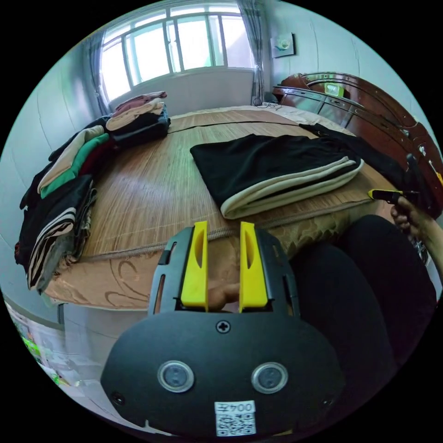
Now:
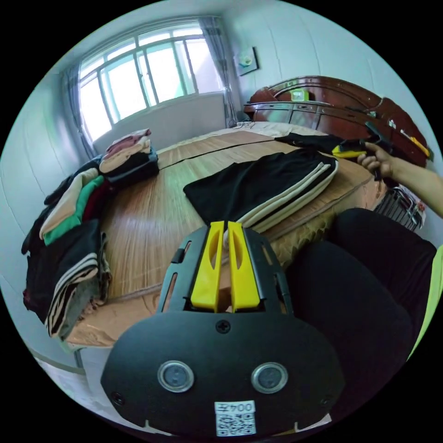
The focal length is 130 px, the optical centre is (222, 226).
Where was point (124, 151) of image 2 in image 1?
[133, 110]
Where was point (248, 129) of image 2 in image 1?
[274, 111]
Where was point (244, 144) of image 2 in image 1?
[265, 122]
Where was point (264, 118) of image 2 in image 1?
[292, 104]
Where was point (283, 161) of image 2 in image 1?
[306, 145]
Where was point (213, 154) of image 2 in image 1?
[228, 126]
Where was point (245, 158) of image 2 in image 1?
[263, 134]
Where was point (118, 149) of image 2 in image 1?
[127, 108]
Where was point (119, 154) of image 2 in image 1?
[127, 113]
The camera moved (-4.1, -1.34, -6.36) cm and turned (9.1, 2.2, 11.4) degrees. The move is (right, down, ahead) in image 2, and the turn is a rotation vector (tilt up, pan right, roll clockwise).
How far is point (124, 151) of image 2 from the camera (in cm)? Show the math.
In image 1: (133, 110)
Lens distortion: too large to triangulate
Estimated depth ≈ 61.5 cm
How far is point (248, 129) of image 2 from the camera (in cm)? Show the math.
In image 1: (274, 111)
Lens distortion: too large to triangulate
Estimated depth ≈ 154.0 cm
